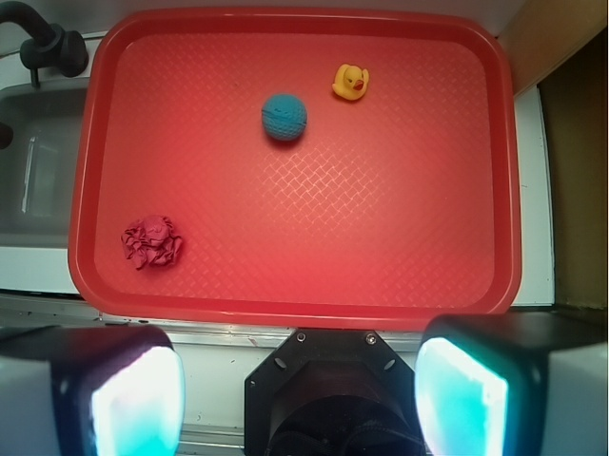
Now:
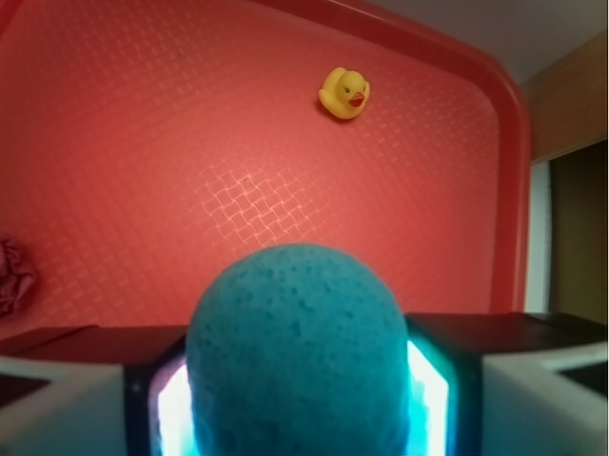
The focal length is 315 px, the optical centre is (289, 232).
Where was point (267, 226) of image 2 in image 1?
[314, 184]
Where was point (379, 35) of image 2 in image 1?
[370, 30]
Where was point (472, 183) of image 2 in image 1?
[466, 123]
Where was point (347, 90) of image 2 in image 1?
[350, 80]
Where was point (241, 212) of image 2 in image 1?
[295, 178]
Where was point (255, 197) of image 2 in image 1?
[302, 166]
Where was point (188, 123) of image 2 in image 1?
[251, 128]
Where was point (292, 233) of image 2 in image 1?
[331, 185]
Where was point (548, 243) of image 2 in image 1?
[546, 158]
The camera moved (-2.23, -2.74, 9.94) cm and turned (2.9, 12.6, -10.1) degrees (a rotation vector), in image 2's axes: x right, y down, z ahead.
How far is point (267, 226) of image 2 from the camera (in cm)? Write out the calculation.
In image 1: (314, 184)
Lens distortion: small
Corrected for the turn = (314, 184) rotated by (-2.9, -12.6, 10.1) degrees = (251, 199)
Shift in y = 199 − 226 = -27 px
Pixels from centre = 199 − 232 = -33 px
Depth = (focal length × move down − pixels from centre × move ahead) / shift = (315 × (-2.74) − (-33) × 9.94) / (-27) = (-863.1 − (-328.02)) / (-27) = -535.08 / (-27) = 19.8 cm
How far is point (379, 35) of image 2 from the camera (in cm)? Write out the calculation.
In image 1: (370, 30)
Lens distortion: too large to triangulate
Estimated depth ≈ 22.8 cm
